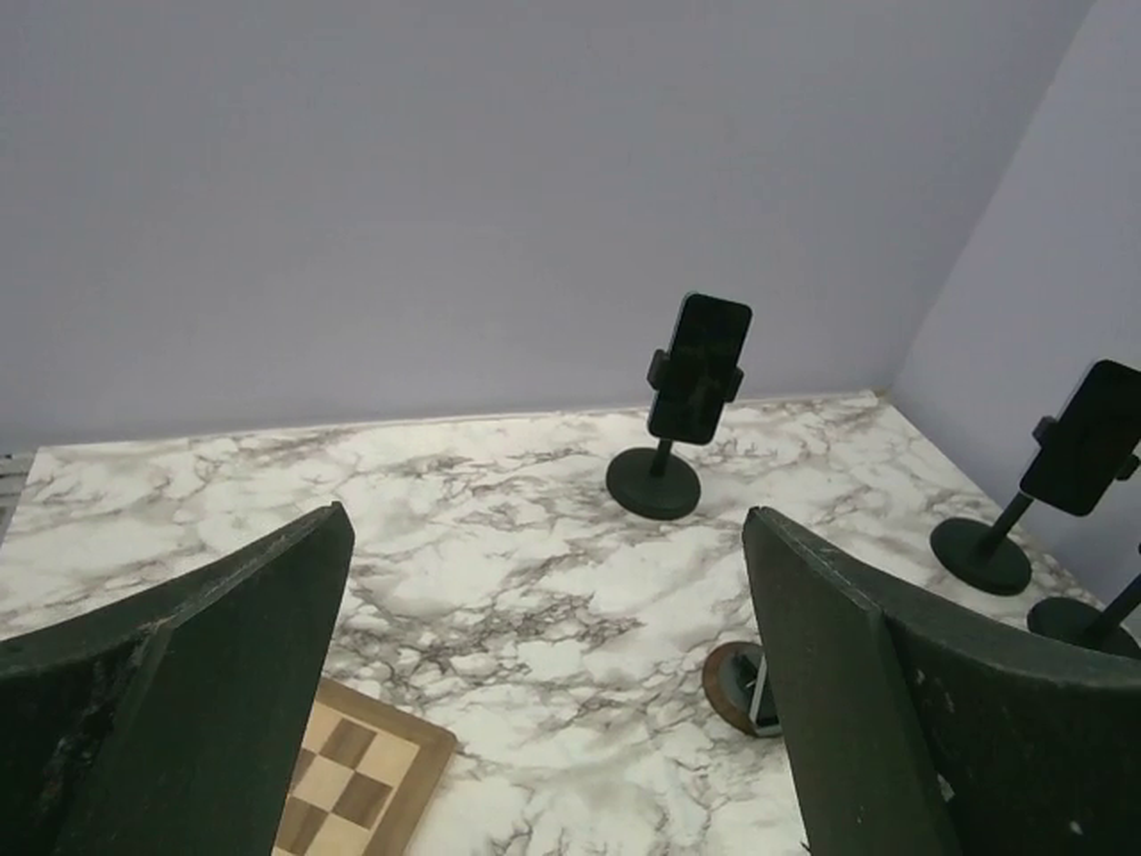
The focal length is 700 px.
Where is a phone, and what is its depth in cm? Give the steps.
Location: (710, 329)
Edges: (678, 441), (720, 299)
Apparent span = √((720 − 678)² + (441 − 299)²) = 148 px
True span ≈ 14.4 cm
Distance = focal length × true span ÷ apparent span = 700 × 14.4 ÷ 148 = 68.1 cm
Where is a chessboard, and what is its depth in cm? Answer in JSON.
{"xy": [369, 758], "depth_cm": 49.7}
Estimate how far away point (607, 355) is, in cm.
89.5
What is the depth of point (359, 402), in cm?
81.6
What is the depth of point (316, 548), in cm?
13.0
